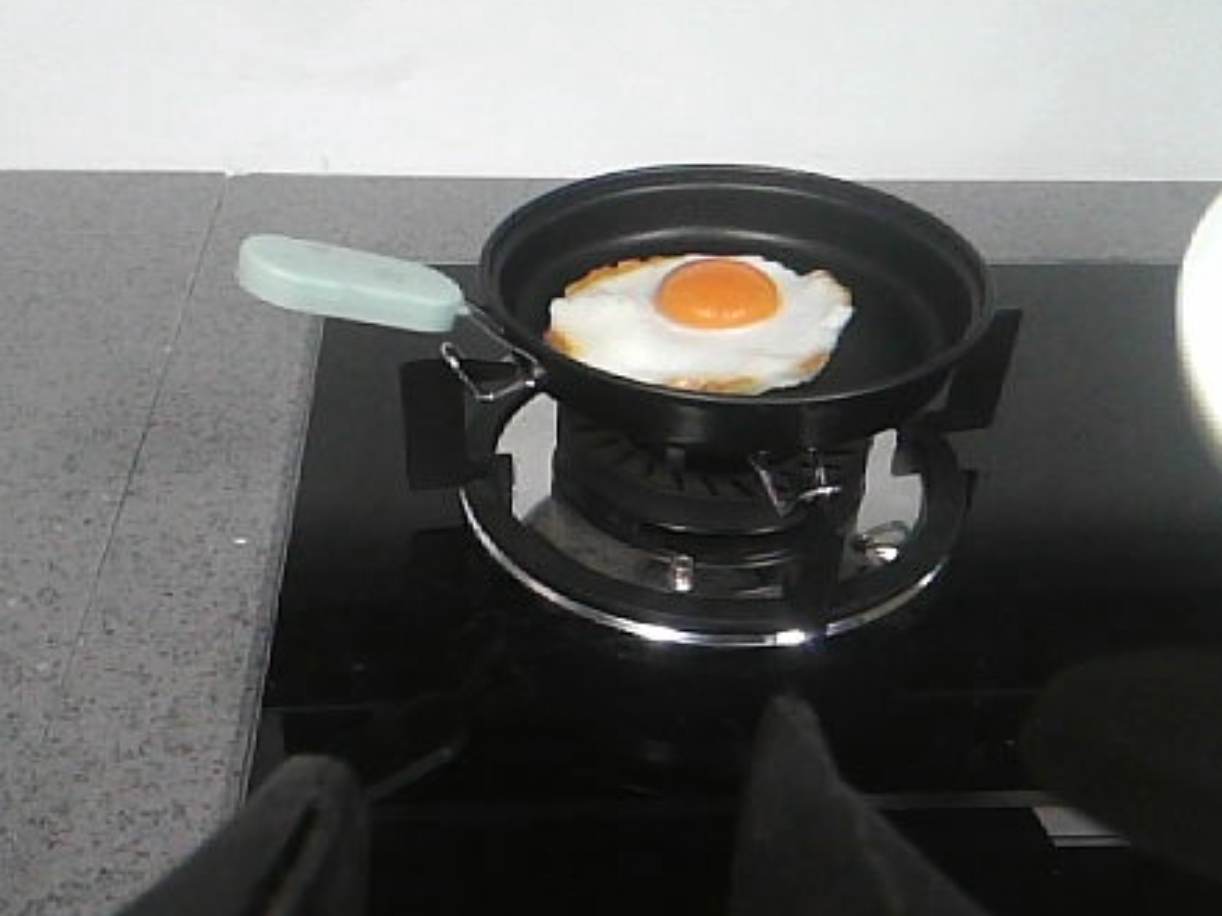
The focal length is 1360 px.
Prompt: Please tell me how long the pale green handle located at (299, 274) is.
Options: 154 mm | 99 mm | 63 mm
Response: 63 mm

